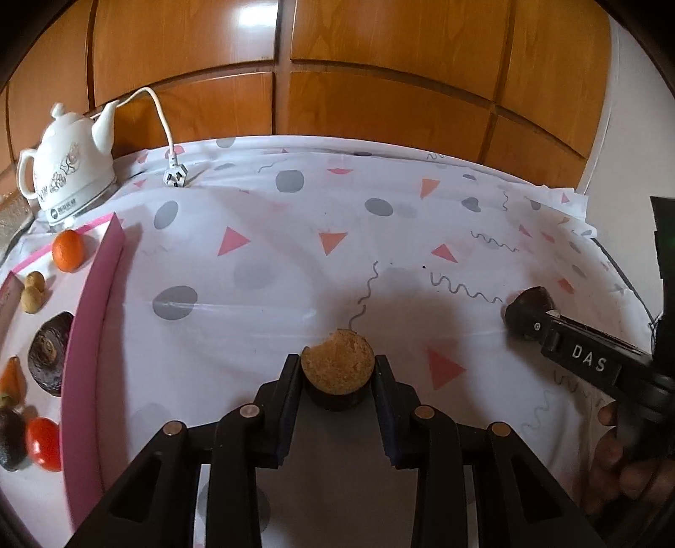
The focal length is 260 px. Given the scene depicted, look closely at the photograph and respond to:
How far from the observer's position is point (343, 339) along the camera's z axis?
11.1 cm

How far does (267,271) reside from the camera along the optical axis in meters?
0.172

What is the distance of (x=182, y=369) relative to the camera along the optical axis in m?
0.112

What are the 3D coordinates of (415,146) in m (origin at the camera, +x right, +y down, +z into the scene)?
(0.140, -0.257, 0.385)

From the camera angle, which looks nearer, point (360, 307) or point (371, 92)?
point (360, 307)

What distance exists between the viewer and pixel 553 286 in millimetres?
208

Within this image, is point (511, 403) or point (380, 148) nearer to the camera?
point (511, 403)

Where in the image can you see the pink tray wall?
[91,321]

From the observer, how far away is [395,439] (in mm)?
67

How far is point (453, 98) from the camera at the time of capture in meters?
0.317

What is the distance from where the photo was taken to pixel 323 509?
0.077 m

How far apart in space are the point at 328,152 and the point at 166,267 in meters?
0.306

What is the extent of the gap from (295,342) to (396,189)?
0.220m

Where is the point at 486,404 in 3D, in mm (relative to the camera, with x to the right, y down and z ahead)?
(85, 62, 117)

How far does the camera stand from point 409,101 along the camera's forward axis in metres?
0.326

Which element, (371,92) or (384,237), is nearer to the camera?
(384,237)

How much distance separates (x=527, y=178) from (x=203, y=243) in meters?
0.623

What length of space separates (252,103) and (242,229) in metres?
0.271
